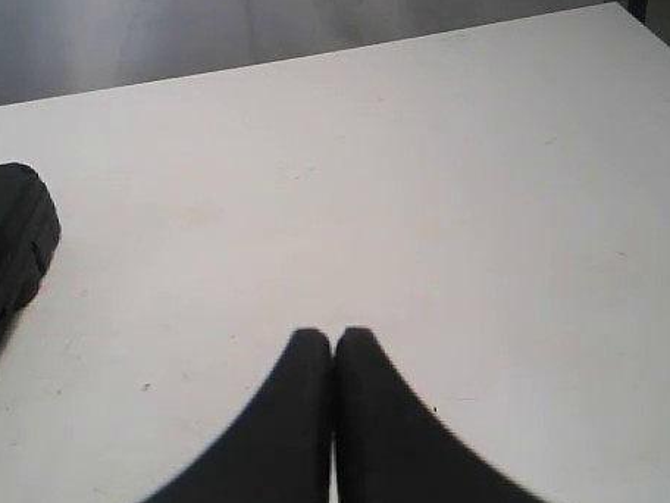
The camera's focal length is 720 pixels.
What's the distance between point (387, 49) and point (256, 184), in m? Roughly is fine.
0.23 m.
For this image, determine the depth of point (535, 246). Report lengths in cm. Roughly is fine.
42 cm.
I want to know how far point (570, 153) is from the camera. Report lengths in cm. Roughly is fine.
49 cm.
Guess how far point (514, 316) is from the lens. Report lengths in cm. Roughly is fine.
37 cm.
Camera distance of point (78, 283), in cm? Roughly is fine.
44 cm.
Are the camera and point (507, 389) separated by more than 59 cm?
No.
